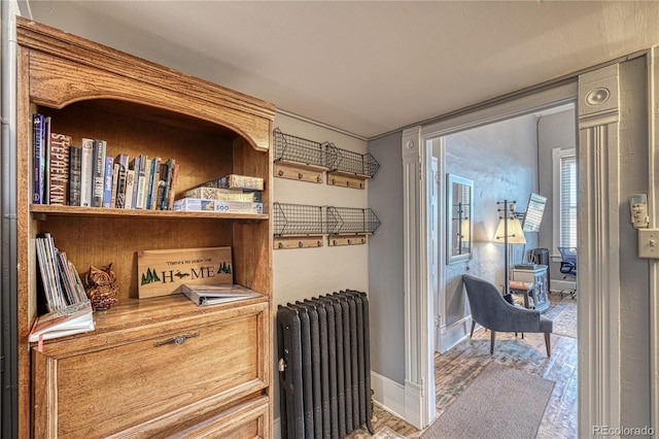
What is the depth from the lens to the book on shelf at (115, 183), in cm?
103.2
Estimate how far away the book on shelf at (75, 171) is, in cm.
95.6
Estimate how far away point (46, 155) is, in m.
0.89
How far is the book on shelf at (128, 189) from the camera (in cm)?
107.4
